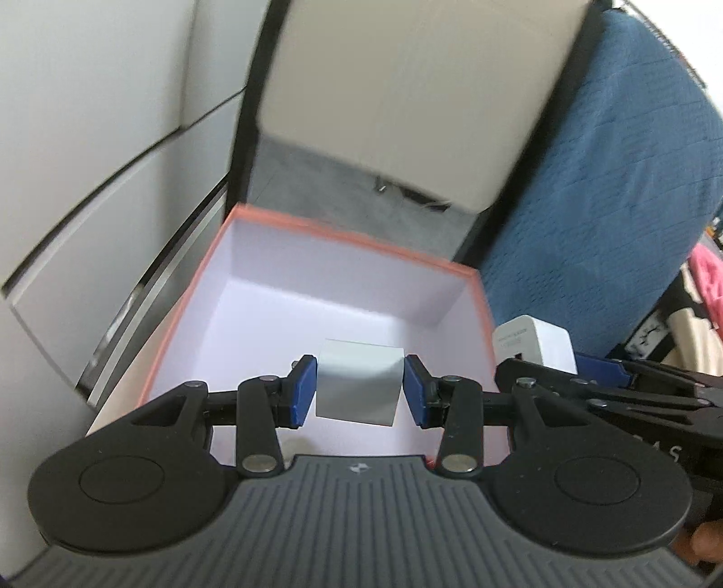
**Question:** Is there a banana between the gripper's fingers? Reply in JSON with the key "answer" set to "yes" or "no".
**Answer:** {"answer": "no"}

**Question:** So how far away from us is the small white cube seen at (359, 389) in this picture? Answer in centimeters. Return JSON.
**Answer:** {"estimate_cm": 14.5}

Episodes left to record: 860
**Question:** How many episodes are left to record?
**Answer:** There are 860 episodes left to record.

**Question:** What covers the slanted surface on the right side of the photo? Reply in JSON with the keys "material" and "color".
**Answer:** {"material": "fabric", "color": "blue"}

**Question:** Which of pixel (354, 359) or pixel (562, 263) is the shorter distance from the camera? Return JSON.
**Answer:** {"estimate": "pixel (354, 359)"}

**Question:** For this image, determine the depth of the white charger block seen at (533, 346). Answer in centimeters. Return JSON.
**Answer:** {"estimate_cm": 15.6}

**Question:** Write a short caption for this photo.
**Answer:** Gripper holding a pale block over a box

